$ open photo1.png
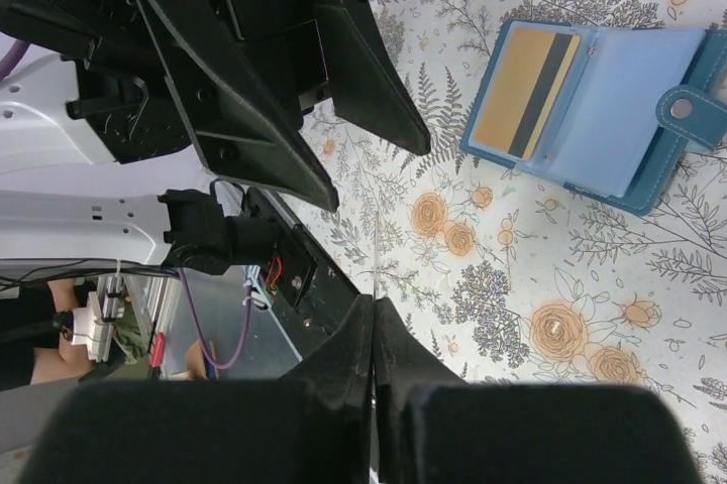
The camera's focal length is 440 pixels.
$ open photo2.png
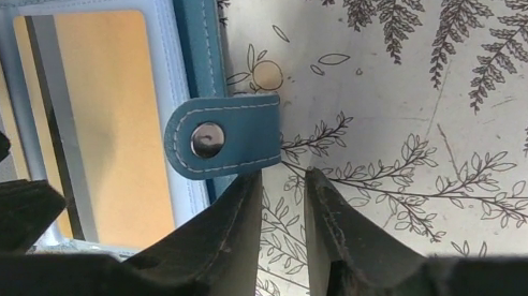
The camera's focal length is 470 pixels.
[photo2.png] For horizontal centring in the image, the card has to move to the right.
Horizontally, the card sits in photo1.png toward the right.
